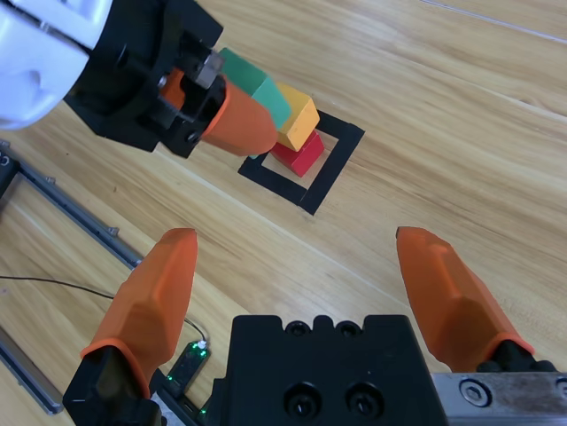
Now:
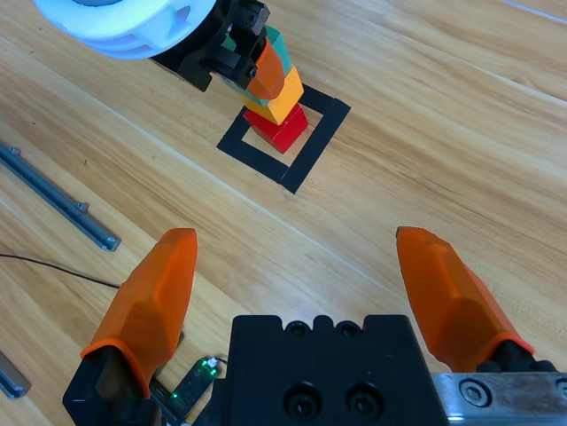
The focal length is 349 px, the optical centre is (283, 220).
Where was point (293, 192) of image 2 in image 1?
[312, 213]
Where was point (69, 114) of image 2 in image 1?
[99, 144]
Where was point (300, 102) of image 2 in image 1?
[317, 128]
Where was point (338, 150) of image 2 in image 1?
[354, 172]
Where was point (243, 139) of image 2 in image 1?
[262, 164]
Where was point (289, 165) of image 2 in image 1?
[307, 188]
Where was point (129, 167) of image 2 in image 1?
[156, 193]
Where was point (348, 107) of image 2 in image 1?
[362, 131]
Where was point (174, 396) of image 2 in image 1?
[203, 412]
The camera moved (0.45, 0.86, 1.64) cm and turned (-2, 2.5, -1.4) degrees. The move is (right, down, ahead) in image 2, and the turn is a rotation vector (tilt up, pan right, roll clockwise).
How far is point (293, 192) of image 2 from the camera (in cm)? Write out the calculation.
In image 1: (312, 213)
Lens distortion: small
With the camera's turn undone = (312, 213) rotated by (2, -2.5, 1.4) degrees = (297, 201)
Shift in y = 201 - 192 = 9 px, too small to triangulate
Estimated depth ~ 34.1 cm
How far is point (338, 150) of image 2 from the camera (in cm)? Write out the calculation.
In image 1: (354, 172)
Lens distortion: small
With the camera's turn undone = (354, 172) rotated by (2, -2.5, 1.4) degrees = (340, 162)
Shift in y = 162 - 150 = 12 px
Pixels from centre = 162 - 220 = -58 px
Depth = (focal length * move down - pixels from centre * move ahead) / shift = (349 * 0.86 - (-58) * 1.64) / 12 = (300.14 - (-95.12)) / 12 = 395.26 / 12 = 32.9 cm
